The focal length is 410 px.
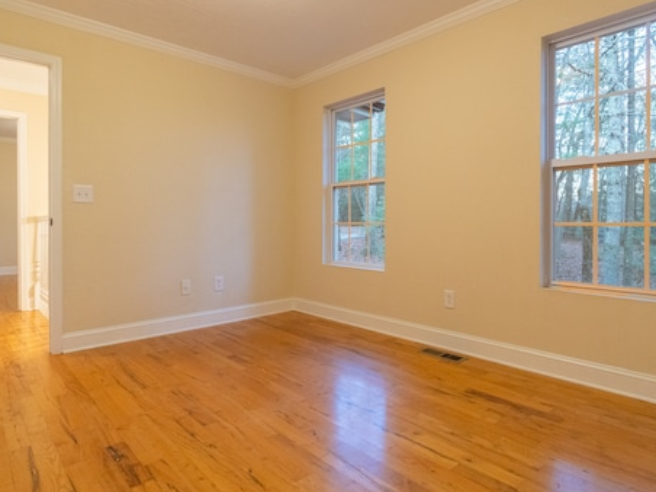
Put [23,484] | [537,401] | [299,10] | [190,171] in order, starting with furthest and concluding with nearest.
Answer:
[190,171] > [299,10] > [537,401] > [23,484]

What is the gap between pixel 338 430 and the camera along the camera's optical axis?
1.83 metres

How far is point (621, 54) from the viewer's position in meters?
2.22

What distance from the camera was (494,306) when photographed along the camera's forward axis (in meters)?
2.69

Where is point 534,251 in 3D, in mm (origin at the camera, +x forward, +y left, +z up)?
(2479, -1279, -36)

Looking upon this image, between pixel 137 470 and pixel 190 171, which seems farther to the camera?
pixel 190 171

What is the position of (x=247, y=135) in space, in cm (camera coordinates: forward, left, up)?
(396, 76, 105)

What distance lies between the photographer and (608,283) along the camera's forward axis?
2269 mm

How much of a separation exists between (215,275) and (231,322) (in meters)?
0.46

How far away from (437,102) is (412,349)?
5.95ft

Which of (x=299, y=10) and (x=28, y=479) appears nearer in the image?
(x=28, y=479)

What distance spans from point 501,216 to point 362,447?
1702 mm

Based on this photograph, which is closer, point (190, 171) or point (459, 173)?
point (459, 173)

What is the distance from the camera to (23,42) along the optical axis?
283 cm

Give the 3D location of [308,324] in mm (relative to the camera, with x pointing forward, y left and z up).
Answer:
(3754, 169, -713)

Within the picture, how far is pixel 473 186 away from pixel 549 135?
0.54m

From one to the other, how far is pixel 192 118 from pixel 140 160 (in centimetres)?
59

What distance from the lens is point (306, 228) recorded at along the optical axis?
13.8 feet

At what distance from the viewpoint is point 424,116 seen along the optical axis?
307 cm

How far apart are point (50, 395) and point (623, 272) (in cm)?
318

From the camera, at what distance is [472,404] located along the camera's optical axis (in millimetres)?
2061

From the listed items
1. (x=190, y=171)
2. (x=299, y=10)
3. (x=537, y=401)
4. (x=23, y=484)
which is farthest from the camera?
(x=190, y=171)

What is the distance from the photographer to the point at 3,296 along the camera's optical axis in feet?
16.9
